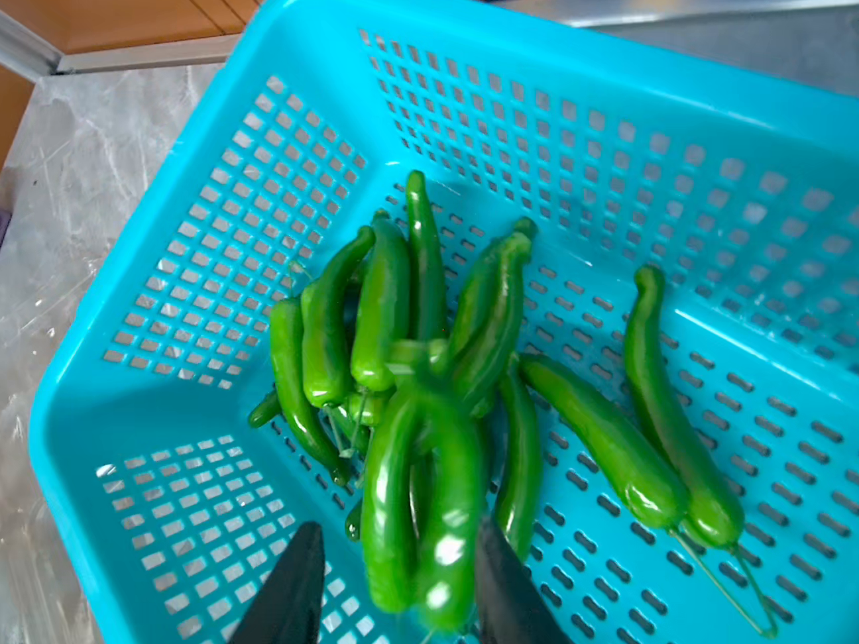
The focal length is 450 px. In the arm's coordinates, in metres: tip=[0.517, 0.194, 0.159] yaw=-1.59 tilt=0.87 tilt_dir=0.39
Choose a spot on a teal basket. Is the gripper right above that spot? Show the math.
Teal basket: pixel (841, 227)
Spot straight below the gripper: (451, 524)
Offset right in the picture ~ 0.106 m
Offset up in the picture ~ 0.073 m
Picture right, in the arm's axes = (cos(yaw), sin(yaw)) = (cos(-1.59), sin(-1.59)) = (-0.019, -1.000)
Picture up, in the arm's axes = (-sin(yaw), cos(yaw)) = (1.000, -0.019)
Move = offset right * picture right + offset up * picture up = 0.106 * (-0.019, -1.000) + 0.073 * (1.000, -0.019) = (0.071, -0.107) m
New position = tip + move = (0.517, 0.194) + (0.071, -0.107) = (0.588, 0.087) m
Distance to move = sqrt(0.071**2 + (-0.107)**2) = 0.128 m
Lined up (within 0.02 m)? 0.128 >= 0.02, so no
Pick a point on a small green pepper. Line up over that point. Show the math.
Small green pepper: pixel (284, 319)
Spot straight below the gripper: (451, 524)
Offset right in the picture ~ -0.118 m
Offset up in the picture ~ 0.083 m
Picture right, in the arm's axes = (cos(yaw), sin(yaw)) = (cos(-1.59), sin(-1.59)) = (-0.019, -1.000)
Picture up, in the arm's axes = (-sin(yaw), cos(yaw)) = (1.000, -0.019)
Move = offset right * picture right + offset up * picture up = -0.118 * (-0.019, -1.000) + 0.083 * (1.000, -0.019) = (0.085, 0.116) m
New position = tip + move = (0.517, 0.194) + (0.085, 0.116) = (0.602, 0.310) m
Distance to move = sqrt(0.085**2 + 0.116**2) = 0.144 m
Lined up before the move (within 0.02 m)? 0.144 >= 0.02, so no
